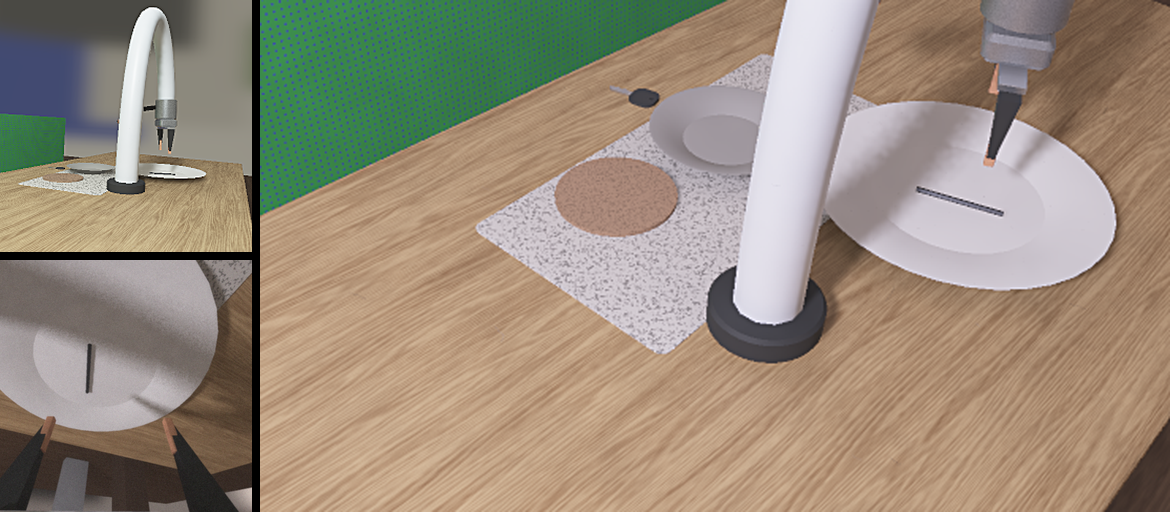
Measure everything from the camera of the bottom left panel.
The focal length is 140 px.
Find the distance between the plate at (103, 309) and the camera. No need to be exact.
134 mm.
What's the range from the camera to the surface at (190, 349)? No need to be exact.
162 mm.
Checking: how far is the surface at (76, 293) from my camera right now? No need to be exact.
121 mm.
How far from the camera would you say the surface at (15, 376) is? No need to be exact.
170 mm.
